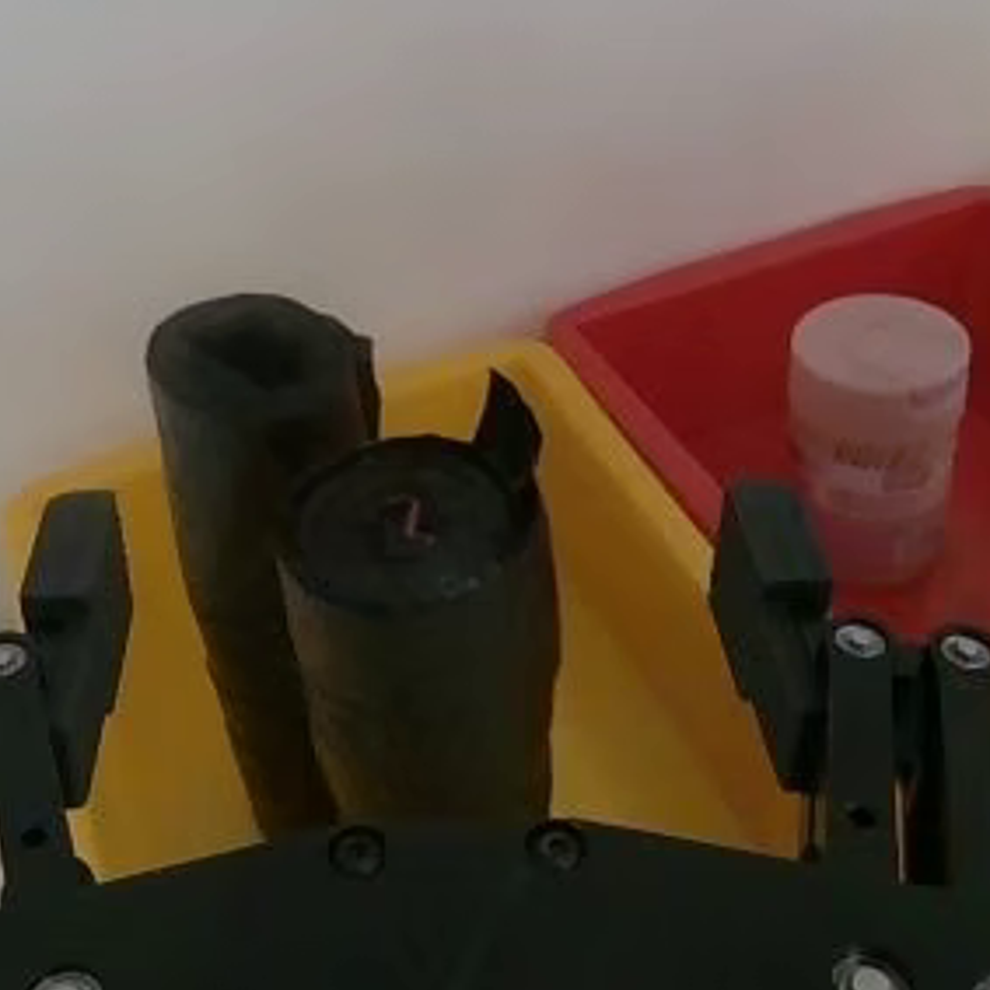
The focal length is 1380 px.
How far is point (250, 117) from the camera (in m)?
0.410
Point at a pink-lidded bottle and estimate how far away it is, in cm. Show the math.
Location: (879, 358)
Edges: (863, 583), (885, 297)
Size in pixels = √((885 - 863)² + (583 - 297)²) = 287 px
Actual size ≈ 8.7 cm
Depth = focal length · actual size / size in pixels = 1380 · 8.7 / 287 = 41.8 cm
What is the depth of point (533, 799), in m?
0.268
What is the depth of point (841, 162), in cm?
47.7
